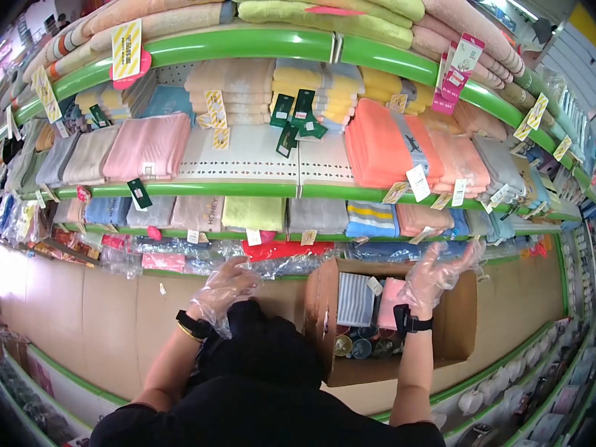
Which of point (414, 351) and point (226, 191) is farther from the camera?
point (226, 191)

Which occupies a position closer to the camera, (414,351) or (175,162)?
(414,351)

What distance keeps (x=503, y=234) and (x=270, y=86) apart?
3.845ft

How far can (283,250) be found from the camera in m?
0.931

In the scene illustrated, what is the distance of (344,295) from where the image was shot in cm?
85.2

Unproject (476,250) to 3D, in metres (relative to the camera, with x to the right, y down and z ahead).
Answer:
(0.308, 0.049, 0.307)

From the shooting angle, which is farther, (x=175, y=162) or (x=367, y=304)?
(x=367, y=304)

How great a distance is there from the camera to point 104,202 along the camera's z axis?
0.615 meters

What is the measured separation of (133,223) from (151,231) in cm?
7.3

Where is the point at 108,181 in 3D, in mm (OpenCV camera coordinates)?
(-449, -97, 400)

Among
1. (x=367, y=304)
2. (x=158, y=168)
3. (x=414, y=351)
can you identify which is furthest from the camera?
(x=367, y=304)

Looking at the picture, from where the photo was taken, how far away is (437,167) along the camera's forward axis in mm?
413

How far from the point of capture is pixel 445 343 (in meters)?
0.603

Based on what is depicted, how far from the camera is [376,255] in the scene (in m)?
0.996

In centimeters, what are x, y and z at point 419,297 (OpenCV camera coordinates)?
(21.9, 13.5, 36.2)

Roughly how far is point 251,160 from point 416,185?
13.78 inches

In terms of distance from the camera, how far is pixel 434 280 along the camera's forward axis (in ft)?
1.130

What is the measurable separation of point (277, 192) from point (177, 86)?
0.461m

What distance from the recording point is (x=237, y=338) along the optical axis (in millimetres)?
452

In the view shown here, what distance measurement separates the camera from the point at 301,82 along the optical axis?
15.38 inches

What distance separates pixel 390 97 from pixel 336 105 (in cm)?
12.4

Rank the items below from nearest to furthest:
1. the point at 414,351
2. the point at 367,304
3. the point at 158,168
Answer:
1. the point at 414,351
2. the point at 158,168
3. the point at 367,304

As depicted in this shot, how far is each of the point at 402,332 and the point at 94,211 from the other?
1.031 meters
